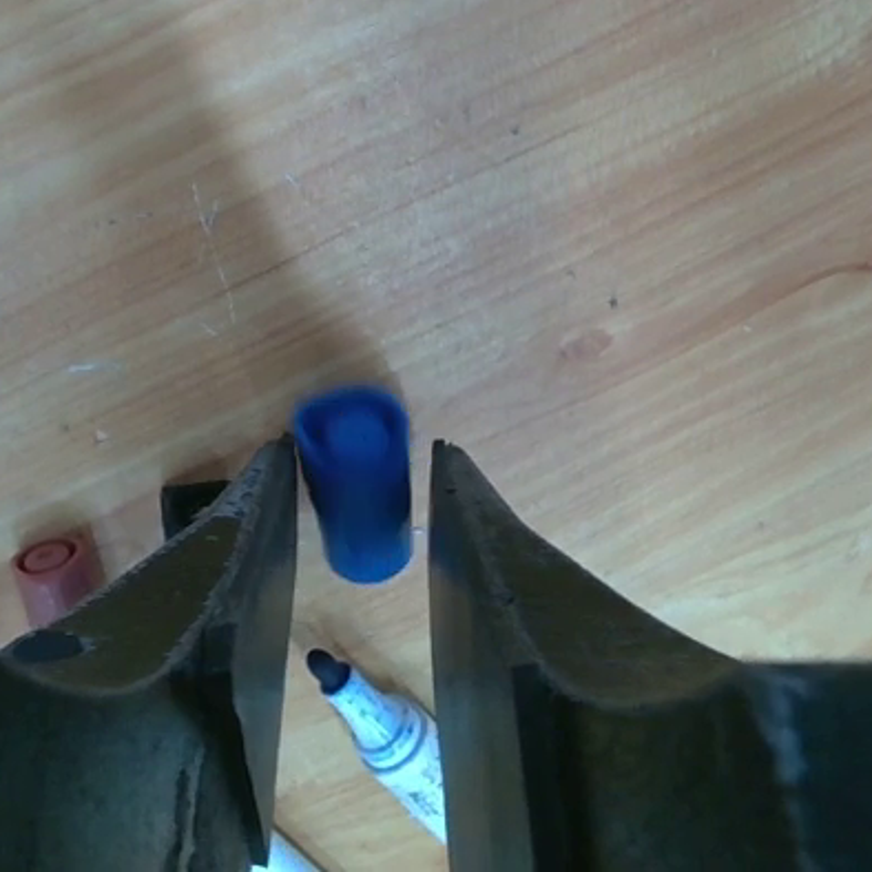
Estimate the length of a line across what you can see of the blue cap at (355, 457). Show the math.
Actual span ≈ 3.0 cm
Opposite edges: (344, 388), (376, 580)
Apparent span = √((376 − 344)² + (580 − 388)²) = 195 px
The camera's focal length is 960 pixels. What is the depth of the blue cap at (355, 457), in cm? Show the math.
Depth = focal length × actual span ÷ apparent span = 960 × 3.0 ÷ 195 = 14.8 cm
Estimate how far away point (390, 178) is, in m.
0.144
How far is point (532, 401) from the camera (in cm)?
16.5
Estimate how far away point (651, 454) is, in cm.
17.6
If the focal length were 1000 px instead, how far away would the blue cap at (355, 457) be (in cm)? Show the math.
Depth = focal length × actual span ÷ apparent span = 1000 × 3.0 ÷ 195 = 15.4 cm
